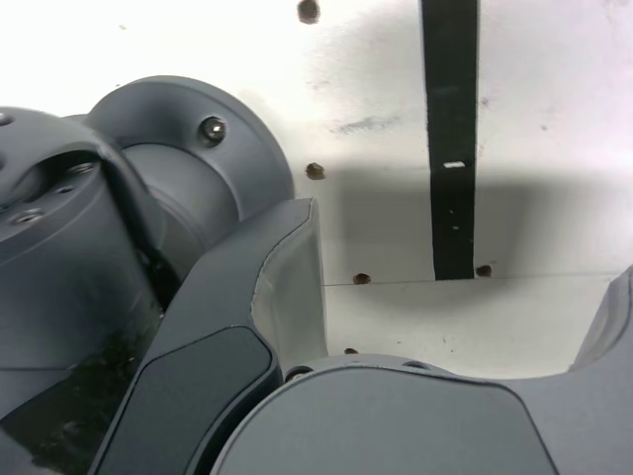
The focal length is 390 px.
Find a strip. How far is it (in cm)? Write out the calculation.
Position in the image: (451, 147)
Endpoints: (428, 140), (476, 140)
Size in pixels = 476 − 428 = 48 px
Actual size ≈ 2.0 cm
Distance from the camera = focal length × actual size / size in pixels = 390 × 2.0 / 48 = 16.2 cm
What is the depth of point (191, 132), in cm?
16.1
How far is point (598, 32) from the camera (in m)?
0.134
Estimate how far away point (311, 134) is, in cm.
17.2
